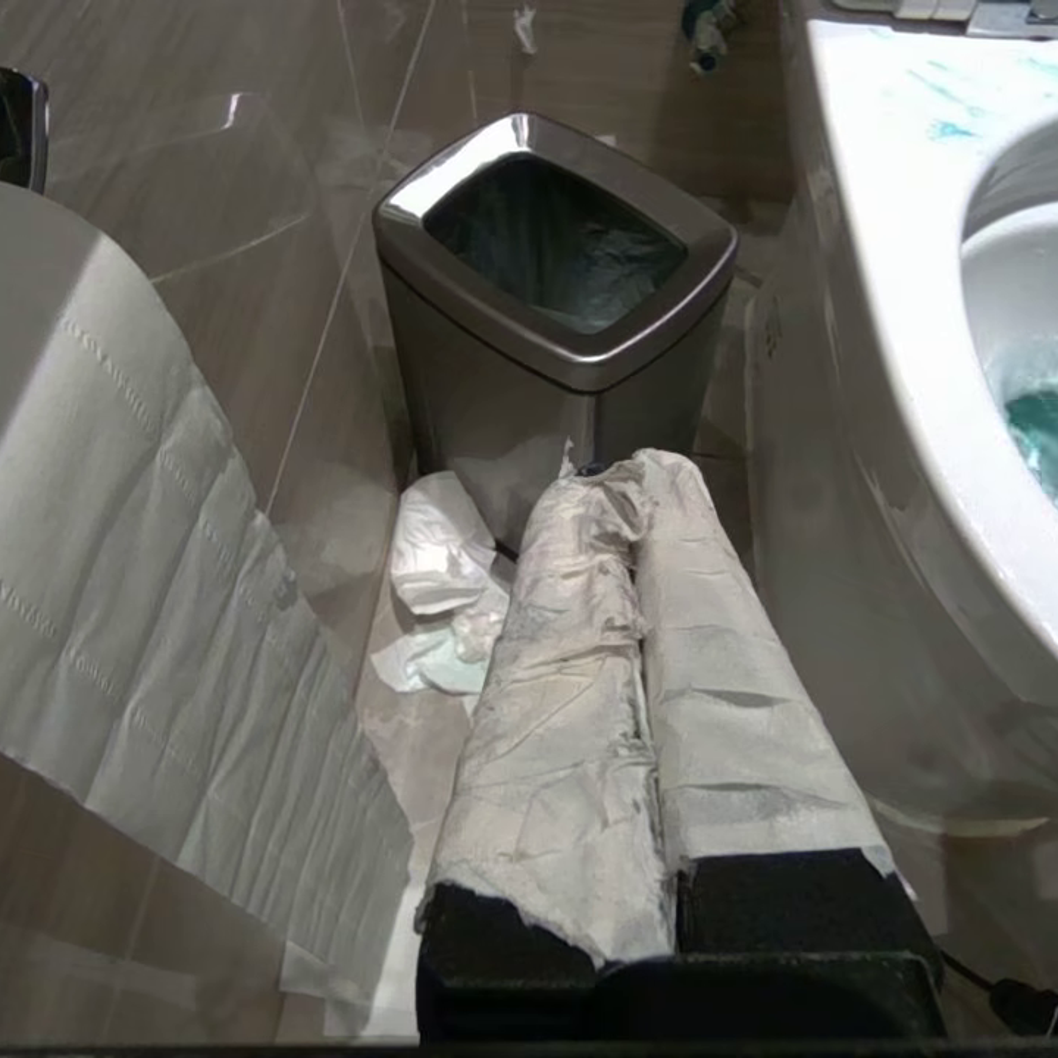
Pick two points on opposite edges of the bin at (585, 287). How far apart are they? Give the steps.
Real span ≈ 27.3 cm
Opposite edges: (405, 393), (713, 213)
Apparent span = √((713 - 405)² + (393 - 213)²) = 357 px
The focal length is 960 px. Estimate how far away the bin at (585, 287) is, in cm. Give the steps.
Depth = focal length · real span / apparent span = 960 · 27.3 / 357 = 73.4 cm
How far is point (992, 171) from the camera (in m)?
0.513
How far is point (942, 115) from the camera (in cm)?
52.6
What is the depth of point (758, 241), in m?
1.116
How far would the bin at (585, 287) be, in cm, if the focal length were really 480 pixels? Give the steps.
Depth = focal length · real span / apparent span = 480 · 27.3 / 357 = 36.7 cm
